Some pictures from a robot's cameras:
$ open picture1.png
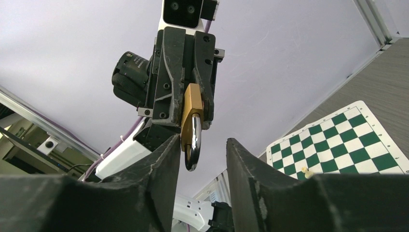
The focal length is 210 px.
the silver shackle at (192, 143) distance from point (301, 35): 73.4 cm
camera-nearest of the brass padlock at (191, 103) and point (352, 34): The brass padlock at (191, 103)
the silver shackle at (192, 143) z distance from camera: 12.4 cm
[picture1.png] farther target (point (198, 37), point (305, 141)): Point (305, 141)
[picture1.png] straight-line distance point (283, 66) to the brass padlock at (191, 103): 69.7 cm
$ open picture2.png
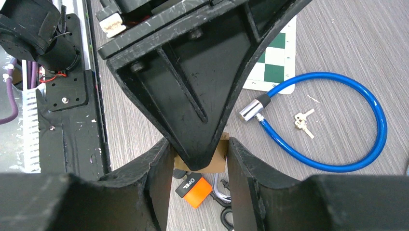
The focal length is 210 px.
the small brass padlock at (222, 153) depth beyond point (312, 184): 10.3 cm
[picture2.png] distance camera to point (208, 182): 34.2 cm
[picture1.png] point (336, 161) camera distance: 54.8 cm
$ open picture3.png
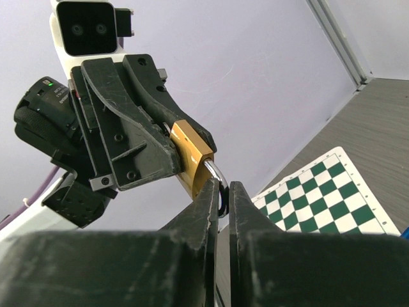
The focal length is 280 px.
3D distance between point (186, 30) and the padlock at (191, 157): 62.3 cm
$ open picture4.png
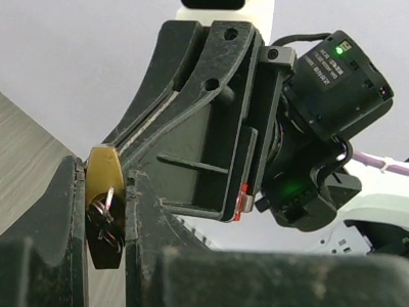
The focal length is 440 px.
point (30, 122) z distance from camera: 80.1 cm
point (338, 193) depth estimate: 36.6 cm
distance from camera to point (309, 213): 34.6 cm
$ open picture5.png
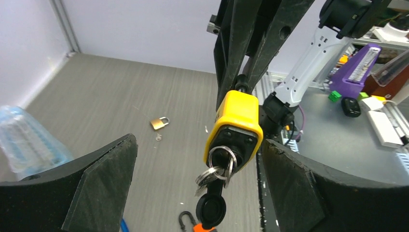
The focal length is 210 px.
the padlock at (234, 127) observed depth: 11.7 cm
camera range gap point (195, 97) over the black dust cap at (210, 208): 59.9 cm
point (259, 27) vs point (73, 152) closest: Point (259, 27)
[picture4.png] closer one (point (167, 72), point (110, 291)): Point (167, 72)
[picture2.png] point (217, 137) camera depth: 11.2 cm
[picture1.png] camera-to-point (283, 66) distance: 74.1 cm
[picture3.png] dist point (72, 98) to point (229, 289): 56.6 cm
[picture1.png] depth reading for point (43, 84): 67.1 cm
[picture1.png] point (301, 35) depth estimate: 70.8 cm
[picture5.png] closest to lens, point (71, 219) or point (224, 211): Point (71, 219)
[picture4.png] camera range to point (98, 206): 12.4 cm
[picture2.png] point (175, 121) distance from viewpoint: 10.4 cm
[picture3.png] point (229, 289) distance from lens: 63.3 cm
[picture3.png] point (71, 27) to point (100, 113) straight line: 7.3 cm
